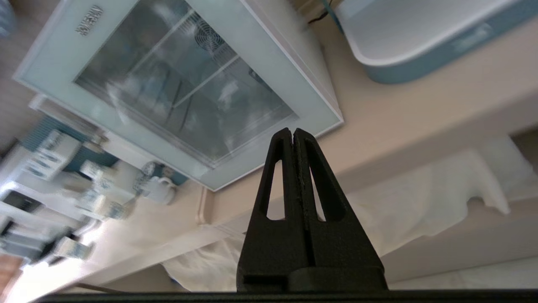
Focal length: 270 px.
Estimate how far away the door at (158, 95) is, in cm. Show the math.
True size ≈ 53.5 cm
Edge pixels: (47, 95), (335, 95)
Apparent size = 335 - 47 = 288 px
Depth = focal length * true size / apparent size = 270 * 53.5 / 288 = 50.2 cm
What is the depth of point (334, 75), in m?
0.666
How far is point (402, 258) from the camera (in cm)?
90.4
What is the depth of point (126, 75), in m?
0.484
